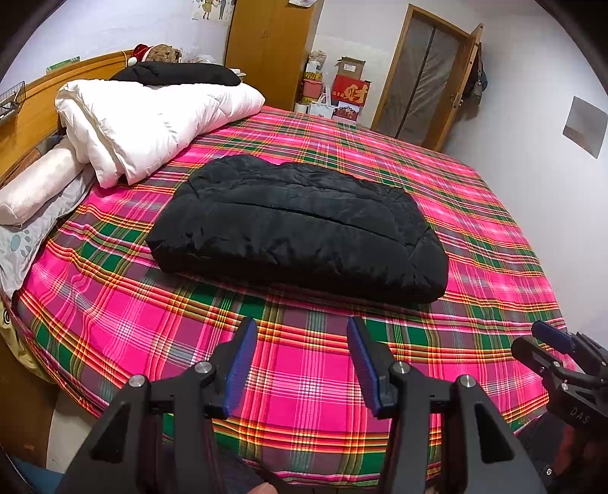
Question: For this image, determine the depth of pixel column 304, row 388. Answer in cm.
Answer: 26.5

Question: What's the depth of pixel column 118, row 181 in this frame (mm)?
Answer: 470

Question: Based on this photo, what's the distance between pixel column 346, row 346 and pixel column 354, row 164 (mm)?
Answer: 656

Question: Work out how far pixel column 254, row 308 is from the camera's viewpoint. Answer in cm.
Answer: 33.0

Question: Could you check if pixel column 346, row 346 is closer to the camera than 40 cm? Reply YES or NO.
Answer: YES

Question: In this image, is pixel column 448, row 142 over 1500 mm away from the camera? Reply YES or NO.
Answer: YES

